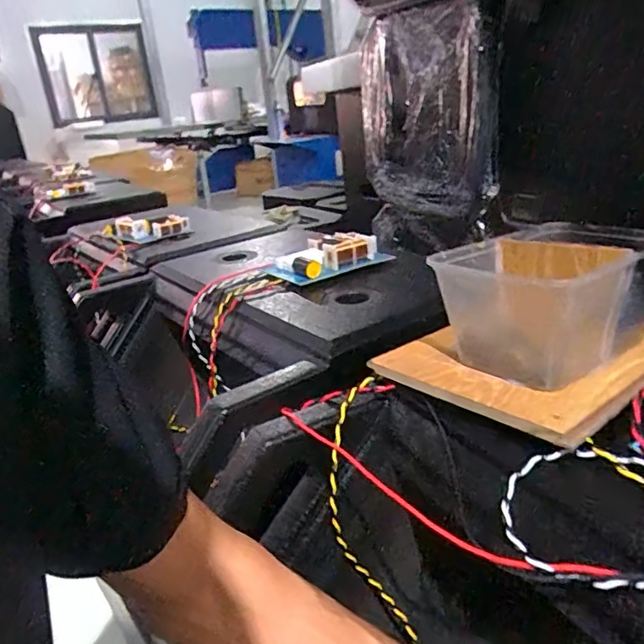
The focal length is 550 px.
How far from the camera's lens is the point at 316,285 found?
67.3 centimetres

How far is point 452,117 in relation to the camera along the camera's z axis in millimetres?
929

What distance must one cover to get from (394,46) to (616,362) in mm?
820

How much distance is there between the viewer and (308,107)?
2.54 m

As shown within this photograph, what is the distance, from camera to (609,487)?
1.018 feet

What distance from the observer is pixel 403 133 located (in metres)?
1.05

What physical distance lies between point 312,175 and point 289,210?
0.79 metres

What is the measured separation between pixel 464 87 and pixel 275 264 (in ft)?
1.45

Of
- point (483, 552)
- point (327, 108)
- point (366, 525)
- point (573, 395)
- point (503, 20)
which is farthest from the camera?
point (327, 108)

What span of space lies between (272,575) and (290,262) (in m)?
0.44

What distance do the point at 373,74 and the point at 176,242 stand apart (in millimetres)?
496

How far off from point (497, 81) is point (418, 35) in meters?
0.19

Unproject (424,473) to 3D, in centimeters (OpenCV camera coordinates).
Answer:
(7.4, 10.9, 39.5)

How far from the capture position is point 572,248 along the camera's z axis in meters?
0.40

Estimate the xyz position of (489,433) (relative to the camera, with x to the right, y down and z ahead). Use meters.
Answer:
(0.112, 0.074, 0.368)

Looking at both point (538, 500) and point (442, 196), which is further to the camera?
point (442, 196)

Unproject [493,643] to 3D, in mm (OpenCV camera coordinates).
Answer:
(146, 274, 468)

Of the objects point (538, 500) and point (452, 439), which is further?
point (452, 439)

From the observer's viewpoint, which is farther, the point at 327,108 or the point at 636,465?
the point at 327,108

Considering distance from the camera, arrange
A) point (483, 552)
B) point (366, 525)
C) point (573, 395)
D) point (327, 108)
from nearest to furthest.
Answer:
point (483, 552) < point (573, 395) < point (366, 525) < point (327, 108)

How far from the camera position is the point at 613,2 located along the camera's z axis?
0.69 m

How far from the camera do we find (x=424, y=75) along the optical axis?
954 mm

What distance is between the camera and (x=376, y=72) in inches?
41.75
